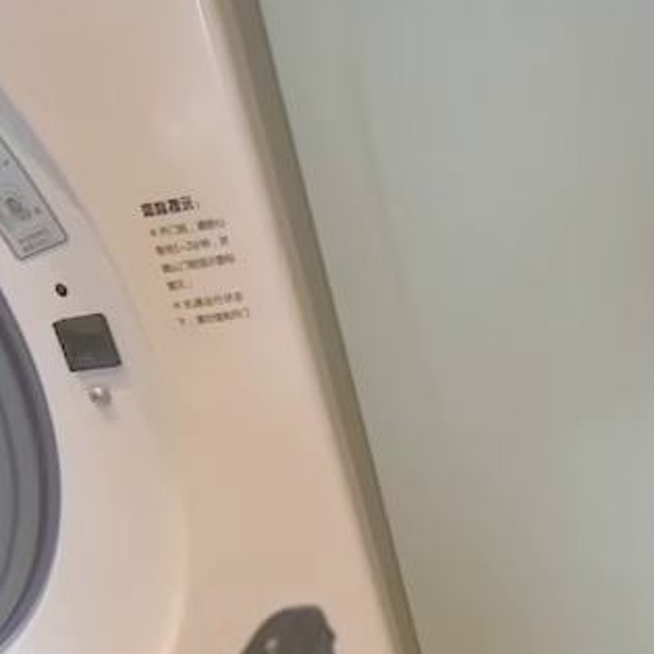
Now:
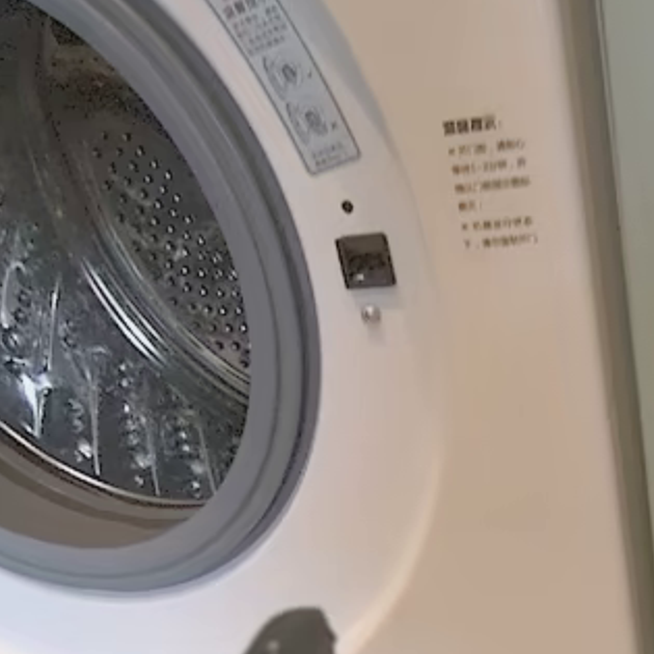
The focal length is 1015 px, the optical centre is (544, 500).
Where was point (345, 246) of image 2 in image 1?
[64, 328]
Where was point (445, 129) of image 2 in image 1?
[144, 211]
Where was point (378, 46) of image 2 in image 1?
[67, 133]
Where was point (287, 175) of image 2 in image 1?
out of view
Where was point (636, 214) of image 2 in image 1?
[343, 284]
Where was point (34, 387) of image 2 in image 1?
out of view
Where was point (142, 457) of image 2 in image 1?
out of view
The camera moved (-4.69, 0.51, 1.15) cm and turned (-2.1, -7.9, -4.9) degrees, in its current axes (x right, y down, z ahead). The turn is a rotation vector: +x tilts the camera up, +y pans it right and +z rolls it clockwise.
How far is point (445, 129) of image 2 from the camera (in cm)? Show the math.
Match in image 1: (144, 211)
Lens distortion: small
With the camera's turn undone = (144, 211) rotated by (2.1, 7.9, 4.9) degrees = (321, 157)
Disparity in x = 321 - 445 = -124 px
Pixels from centre = 321 - 544 = -223 px
Depth = (focal length * move right - pixels from centre * move ahead) / disparity = (1015 * (-4.69) - (-223) * 1.15) / (-124) = (-4760.35 - (-256.45)) / (-124) = -4503.9 / (-124) = 36.3 cm
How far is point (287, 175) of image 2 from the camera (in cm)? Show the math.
Match in image 1: out of view, so can't triangulate
Estimated depth ≈ 40.1 cm
